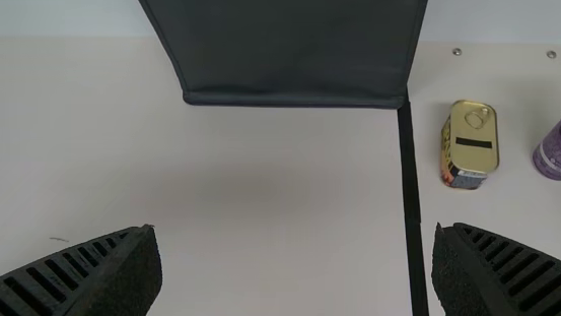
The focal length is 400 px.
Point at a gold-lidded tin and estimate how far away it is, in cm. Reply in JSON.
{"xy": [470, 133], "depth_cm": 46.7}
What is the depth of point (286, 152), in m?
0.506
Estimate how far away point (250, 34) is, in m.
0.434
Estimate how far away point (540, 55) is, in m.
0.585
